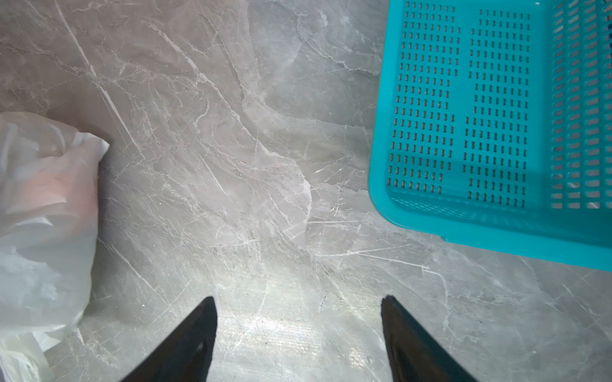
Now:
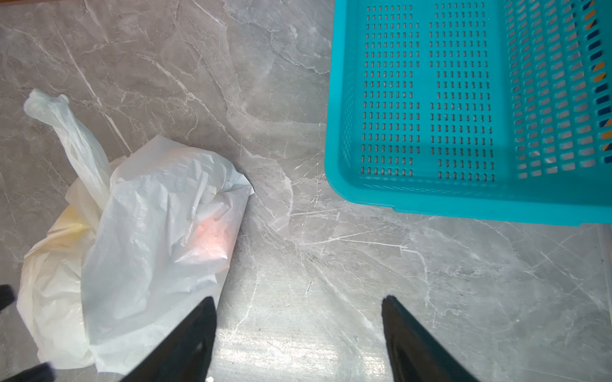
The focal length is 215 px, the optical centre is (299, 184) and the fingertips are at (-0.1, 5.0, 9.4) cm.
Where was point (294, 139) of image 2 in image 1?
[316, 139]
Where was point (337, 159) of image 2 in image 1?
[381, 174]
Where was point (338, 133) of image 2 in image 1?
[384, 144]
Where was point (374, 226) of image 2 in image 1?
[396, 242]
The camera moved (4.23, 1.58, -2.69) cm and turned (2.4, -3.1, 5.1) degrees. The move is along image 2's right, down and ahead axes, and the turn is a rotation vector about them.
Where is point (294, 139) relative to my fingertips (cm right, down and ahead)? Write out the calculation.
Match in image 1: (316, 139)
Lens distortion: small
Without the rotation = (316, 139) rotated by (-2.4, 3.1, -5.1) degrees = (324, 146)
Shift in x = 324 − 294 = 30 px
Pixels from centre = 324 − 299 = 25 px
Depth = (focal length × move right − pixels from centre × move ahead) / shift = (215 × 4.23 − 25 × (-2.69)) / 30 = (909.45 − (-67.25)) / 30 = 976.7 / 30 = 32.6 cm
Right of the camera ≈ -0.7 cm
Down from the camera ≈ -6.4 cm
From the fingertips = (right, down, depth) − fingertips = (-0.7, -6.4, 32.6) − (-0.1, 5.0, 9.4) = (-0.6, -11.4, 23.2) cm
Would the fingertips close on that exact spot? no
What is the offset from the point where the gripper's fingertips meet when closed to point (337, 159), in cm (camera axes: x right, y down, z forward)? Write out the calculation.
Match in image 1: (381, 174)
Lens distortion: small
Without the rotation = (381, 174) rotated by (-2.4, 3.1, -5.1) degrees = (394, 175)
Shift in x = 394 − 337 = 57 px
Pixels from centre = 394 − 299 = 95 px
Depth = (focal length × move right − pixels from centre × move ahead) / shift = (215 × 4.23 − 95 × (-2.69)) / 57 = (909.45 − (-255.55)) / 57 = 1165 / 57 = 20.4 cm
Right of the camera = (x − centre x) × depth / focal length = (337 − 299) × 20.4 / 215 = 3.6 cm
Down from the camera = (y − centre y) × depth / focal length = (159 − 184) × 20.4 / 215 = -2.4 cm
From the fingertips = (right, down, depth) − fingertips = (3.6, -2.4, 20.4) − (-0.1, 5.0, 9.4) = (3.7, -7.4, 11.0) cm
Would the fingertips close on that exact spot? no
